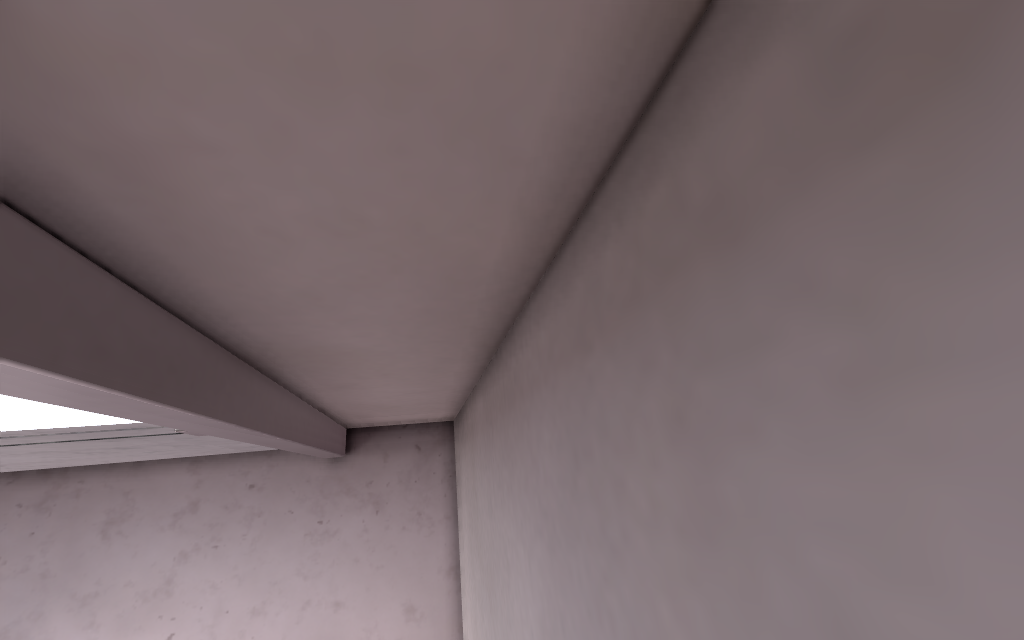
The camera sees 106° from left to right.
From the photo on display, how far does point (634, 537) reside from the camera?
179 millimetres

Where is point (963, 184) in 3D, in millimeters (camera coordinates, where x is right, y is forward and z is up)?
(82, 70, 24)

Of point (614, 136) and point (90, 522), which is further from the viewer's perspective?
point (90, 522)

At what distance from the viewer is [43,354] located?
7.71 inches

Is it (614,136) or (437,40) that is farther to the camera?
(614,136)

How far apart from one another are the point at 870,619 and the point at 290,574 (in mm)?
1115

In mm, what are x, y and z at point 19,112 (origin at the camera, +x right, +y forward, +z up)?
(-179, 140, 75)

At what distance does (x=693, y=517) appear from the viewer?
140mm

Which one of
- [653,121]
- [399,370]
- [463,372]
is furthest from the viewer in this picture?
[463,372]

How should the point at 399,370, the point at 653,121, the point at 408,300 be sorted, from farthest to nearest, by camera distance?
the point at 399,370 → the point at 408,300 → the point at 653,121

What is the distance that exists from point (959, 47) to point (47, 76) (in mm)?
246

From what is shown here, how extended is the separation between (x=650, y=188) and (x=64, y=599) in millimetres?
1315

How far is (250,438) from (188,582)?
0.653 metres

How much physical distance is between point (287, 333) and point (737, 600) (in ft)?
1.241

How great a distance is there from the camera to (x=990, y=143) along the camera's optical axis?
0.218 feet

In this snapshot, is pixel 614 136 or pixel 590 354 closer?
pixel 614 136

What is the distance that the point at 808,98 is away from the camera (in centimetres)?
9.7

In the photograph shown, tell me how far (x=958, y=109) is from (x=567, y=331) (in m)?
0.195

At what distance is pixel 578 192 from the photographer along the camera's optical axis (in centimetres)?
21.3

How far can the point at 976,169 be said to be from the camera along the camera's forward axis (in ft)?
0.224

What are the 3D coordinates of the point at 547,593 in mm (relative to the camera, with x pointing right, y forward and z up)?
(28, 302, -214)

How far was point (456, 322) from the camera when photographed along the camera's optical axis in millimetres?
379

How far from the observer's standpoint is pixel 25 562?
79.7 cm
